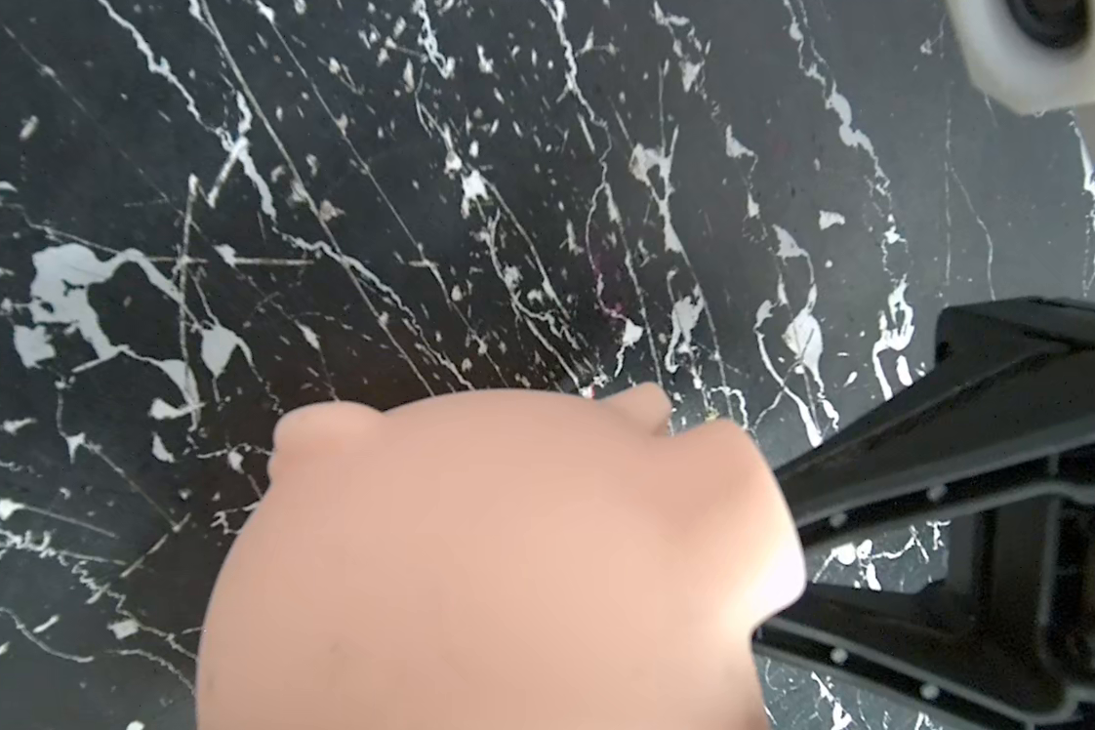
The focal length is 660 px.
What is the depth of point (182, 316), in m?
0.137
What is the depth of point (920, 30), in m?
0.200
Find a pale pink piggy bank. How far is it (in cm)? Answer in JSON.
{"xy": [489, 637], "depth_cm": 8.4}
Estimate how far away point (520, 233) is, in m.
0.162
